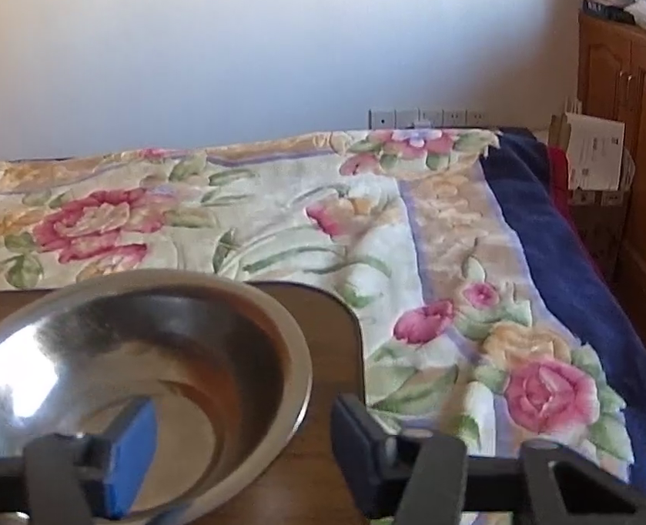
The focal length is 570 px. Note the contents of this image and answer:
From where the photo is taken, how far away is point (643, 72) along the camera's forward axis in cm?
125.0

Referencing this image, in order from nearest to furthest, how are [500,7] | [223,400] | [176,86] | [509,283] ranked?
[223,400]
[509,283]
[500,7]
[176,86]

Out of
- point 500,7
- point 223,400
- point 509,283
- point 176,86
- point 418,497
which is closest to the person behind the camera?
point 418,497

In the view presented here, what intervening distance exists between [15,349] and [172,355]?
53mm

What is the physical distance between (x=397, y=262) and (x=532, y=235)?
8.85 inches

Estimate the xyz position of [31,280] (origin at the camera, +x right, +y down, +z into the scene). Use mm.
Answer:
(-435, 25, 777)

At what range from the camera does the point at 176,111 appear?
1.80 metres

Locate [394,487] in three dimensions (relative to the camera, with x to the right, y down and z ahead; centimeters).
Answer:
(1.3, 3.8, 9.1)

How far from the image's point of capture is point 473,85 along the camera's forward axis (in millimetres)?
1728

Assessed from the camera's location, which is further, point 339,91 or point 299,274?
point 339,91

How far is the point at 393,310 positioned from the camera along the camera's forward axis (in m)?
0.69

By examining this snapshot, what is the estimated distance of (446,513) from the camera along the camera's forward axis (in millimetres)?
69

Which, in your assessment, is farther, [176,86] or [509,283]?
[176,86]

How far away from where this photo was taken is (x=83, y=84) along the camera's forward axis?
174.1 centimetres

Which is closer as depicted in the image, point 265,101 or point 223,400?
point 223,400

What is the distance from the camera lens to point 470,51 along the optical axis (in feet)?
5.49

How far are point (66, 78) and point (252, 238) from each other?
130.5 centimetres

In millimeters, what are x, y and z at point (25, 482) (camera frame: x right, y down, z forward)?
(-44, 33, 73)

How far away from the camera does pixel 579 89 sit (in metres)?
1.68

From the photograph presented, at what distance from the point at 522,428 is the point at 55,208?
0.89 metres

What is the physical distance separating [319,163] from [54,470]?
1014 mm

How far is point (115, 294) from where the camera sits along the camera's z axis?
7.05 inches

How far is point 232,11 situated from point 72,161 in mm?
768
